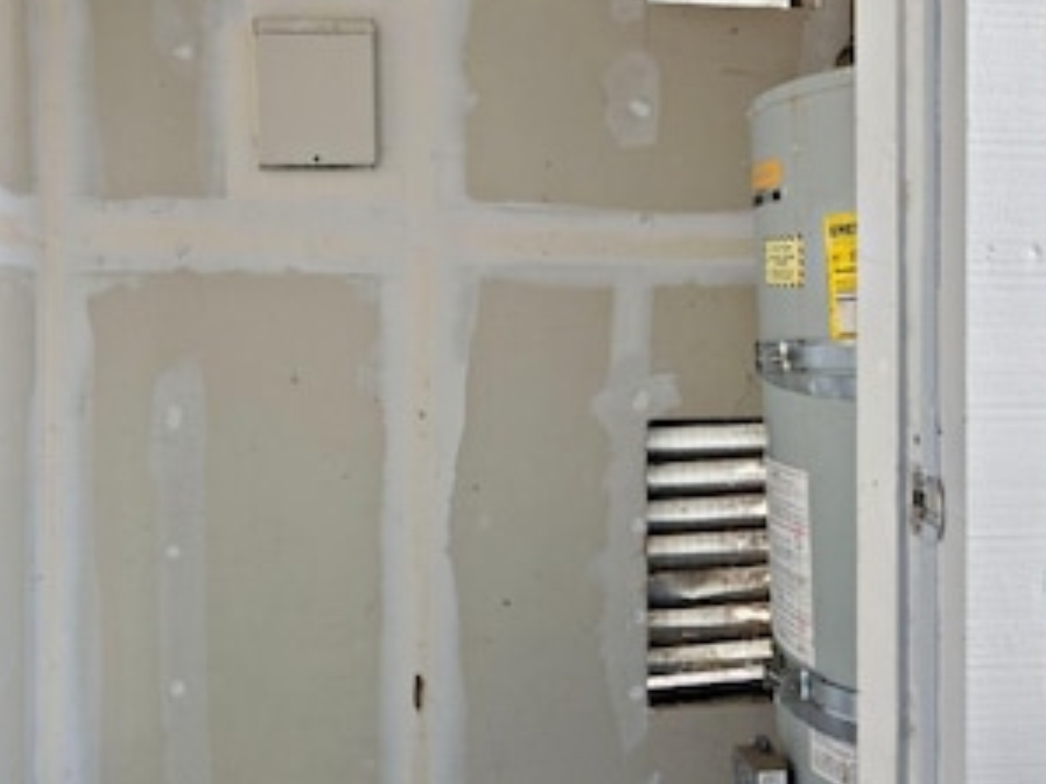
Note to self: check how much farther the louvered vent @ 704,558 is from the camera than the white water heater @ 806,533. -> The gap is 0.54 m.
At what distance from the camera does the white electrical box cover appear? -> Approximately 2.16 m.
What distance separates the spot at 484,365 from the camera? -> Close to 2.24 m.
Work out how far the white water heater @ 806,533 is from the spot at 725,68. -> Close to 0.98 m.
